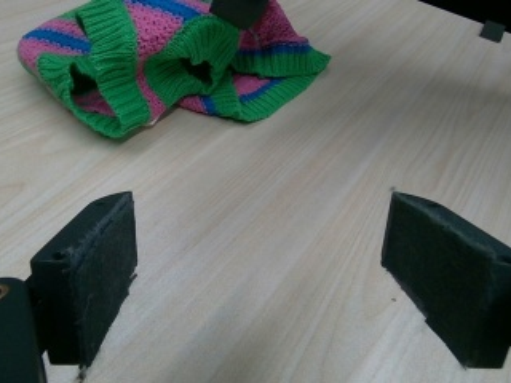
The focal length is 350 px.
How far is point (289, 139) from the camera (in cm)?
22.0
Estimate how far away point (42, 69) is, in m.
0.190
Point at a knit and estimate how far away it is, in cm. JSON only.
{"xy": [130, 58], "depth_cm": 17.8}
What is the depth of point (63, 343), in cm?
6.9
